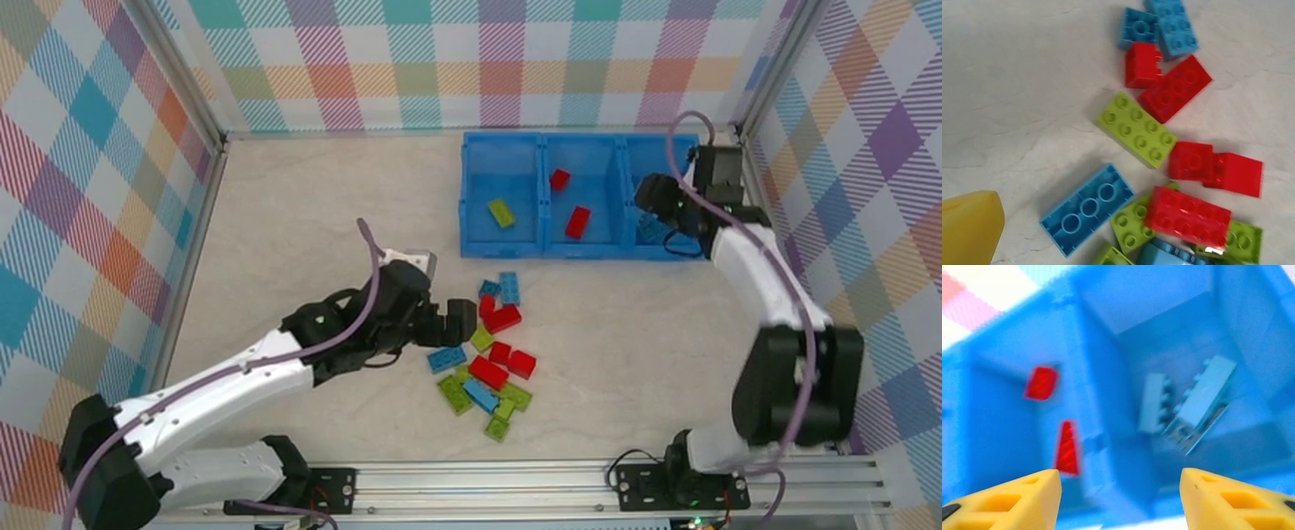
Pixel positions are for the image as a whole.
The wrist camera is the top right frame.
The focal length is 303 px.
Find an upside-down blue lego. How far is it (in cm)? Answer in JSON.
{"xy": [1087, 208], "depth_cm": 21.9}
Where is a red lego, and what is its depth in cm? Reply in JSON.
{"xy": [1188, 217], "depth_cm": 22.8}
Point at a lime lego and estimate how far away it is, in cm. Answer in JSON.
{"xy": [1136, 129], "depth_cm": 24.4}
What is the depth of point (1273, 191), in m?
0.30
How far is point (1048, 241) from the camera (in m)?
0.22
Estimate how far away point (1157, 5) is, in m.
0.28
